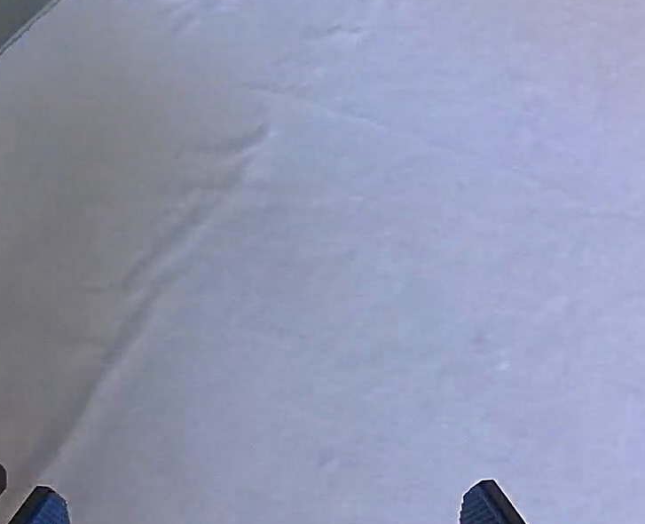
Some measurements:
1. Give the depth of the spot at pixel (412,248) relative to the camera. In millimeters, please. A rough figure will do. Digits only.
255
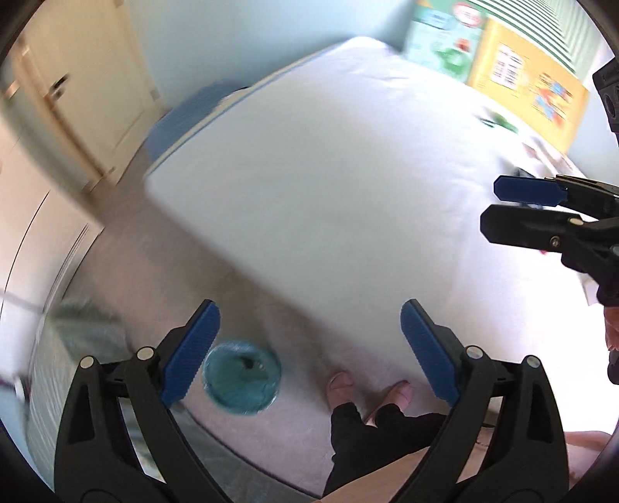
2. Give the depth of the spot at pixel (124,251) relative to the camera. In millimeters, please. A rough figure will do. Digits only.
1050
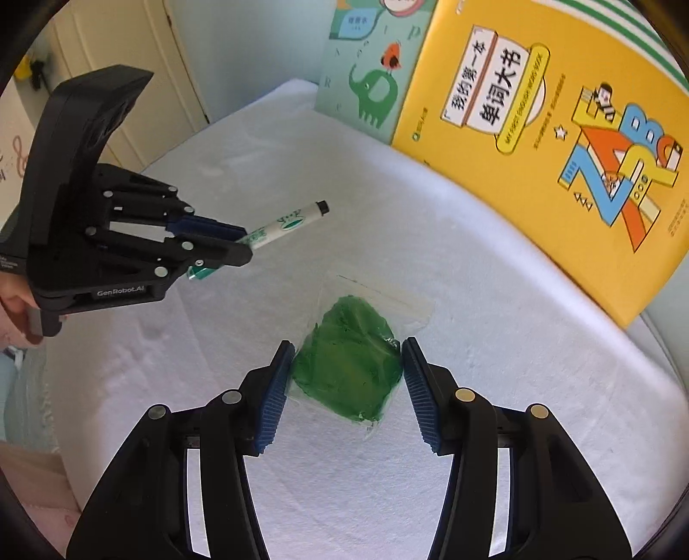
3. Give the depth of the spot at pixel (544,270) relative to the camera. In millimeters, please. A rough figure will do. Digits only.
186
